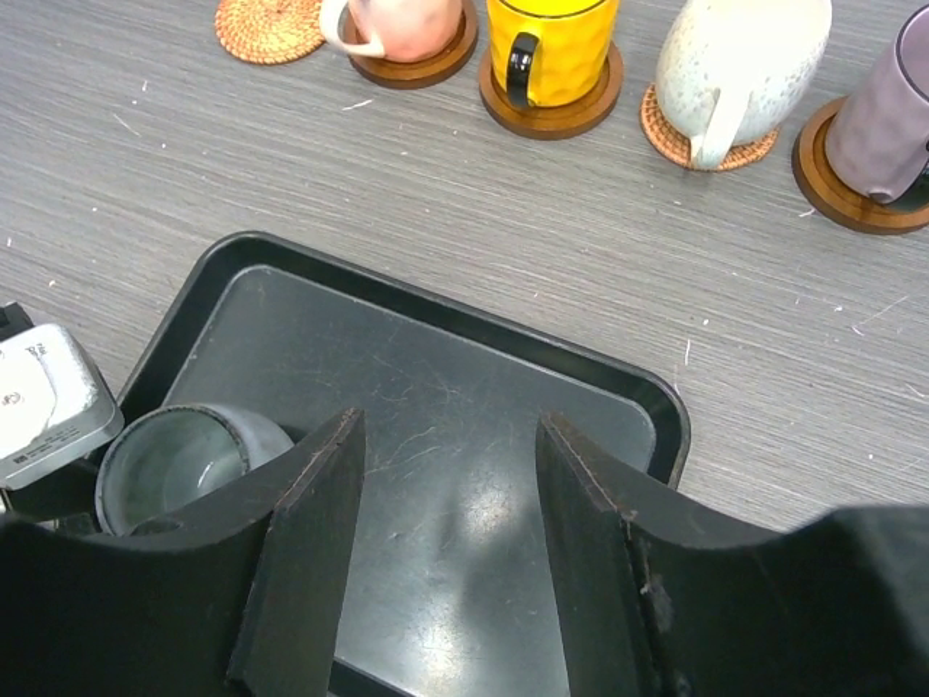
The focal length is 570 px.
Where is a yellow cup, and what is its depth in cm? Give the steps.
Position in the image: (549, 44)
Endpoints: (491, 54), (606, 54)
Span in the image = 606 - 491 = 115 px
Actual span ≈ 7.9 cm
Distance = focal length × actual span / span in the image = 570 × 7.9 / 115 = 39.2 cm
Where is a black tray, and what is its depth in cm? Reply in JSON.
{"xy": [282, 330], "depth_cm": 39.6}
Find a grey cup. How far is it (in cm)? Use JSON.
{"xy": [878, 131], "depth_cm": 34.0}
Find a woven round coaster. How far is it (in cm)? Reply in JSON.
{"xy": [662, 137], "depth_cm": 41.4}
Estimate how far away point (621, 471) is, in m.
0.10
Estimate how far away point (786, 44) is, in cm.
32.1
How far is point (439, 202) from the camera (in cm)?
41.7
